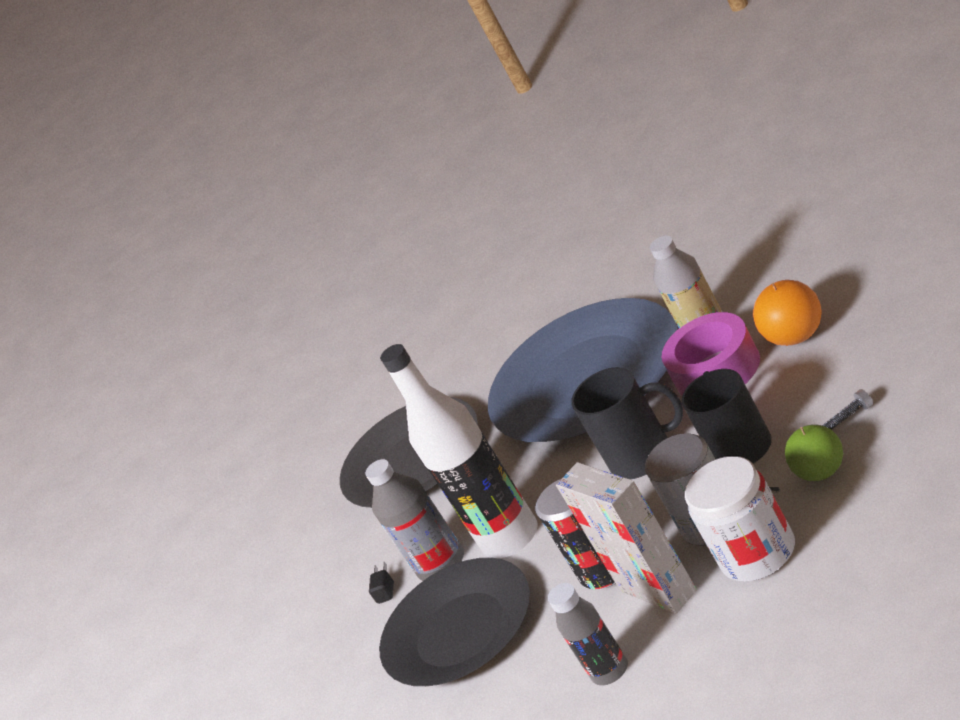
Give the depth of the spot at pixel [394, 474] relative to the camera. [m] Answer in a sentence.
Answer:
Its depth is about 2.28 m.
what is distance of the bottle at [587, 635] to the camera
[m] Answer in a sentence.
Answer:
That's 2.02 m.
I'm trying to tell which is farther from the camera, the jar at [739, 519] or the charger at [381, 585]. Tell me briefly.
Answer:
The charger, by depth.
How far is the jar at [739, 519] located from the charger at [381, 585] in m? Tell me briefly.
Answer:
approx 0.51 m
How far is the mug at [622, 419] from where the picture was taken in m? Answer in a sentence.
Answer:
Its depth is about 2.25 m.
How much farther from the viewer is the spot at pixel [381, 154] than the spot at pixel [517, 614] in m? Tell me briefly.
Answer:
Around 1.08 m, I think.
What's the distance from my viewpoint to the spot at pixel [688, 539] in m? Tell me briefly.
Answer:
About 2.16 m.
